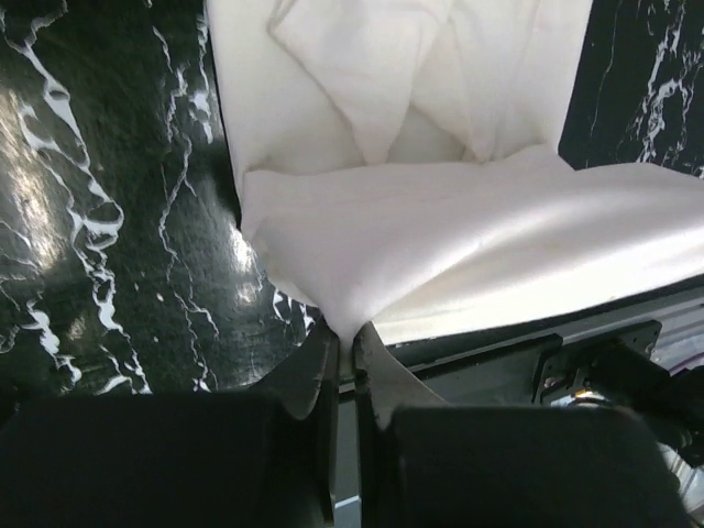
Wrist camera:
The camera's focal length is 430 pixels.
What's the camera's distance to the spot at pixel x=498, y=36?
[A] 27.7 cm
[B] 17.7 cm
A
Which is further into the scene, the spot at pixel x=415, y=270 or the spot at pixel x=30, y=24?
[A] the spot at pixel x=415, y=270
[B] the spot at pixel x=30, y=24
B
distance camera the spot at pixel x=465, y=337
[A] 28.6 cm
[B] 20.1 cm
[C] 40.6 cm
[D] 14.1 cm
C
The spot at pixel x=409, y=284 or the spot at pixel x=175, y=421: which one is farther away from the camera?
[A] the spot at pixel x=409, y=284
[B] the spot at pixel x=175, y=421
A
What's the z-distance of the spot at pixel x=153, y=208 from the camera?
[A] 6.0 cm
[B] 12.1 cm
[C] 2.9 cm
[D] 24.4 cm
D
